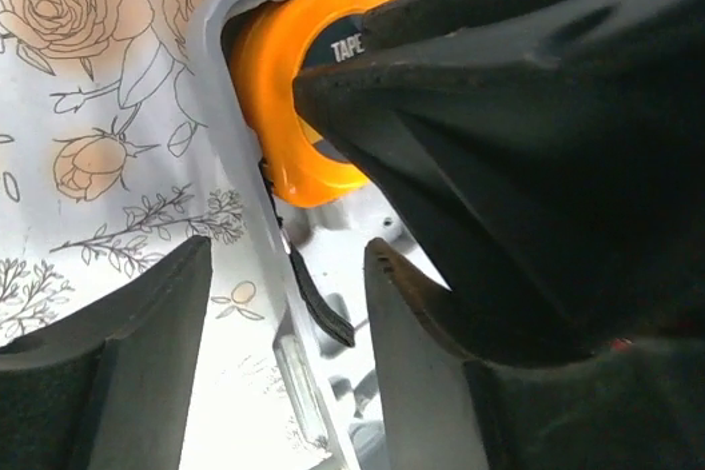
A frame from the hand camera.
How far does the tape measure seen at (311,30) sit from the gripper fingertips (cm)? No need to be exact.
6 centimetres
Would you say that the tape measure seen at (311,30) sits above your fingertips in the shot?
yes
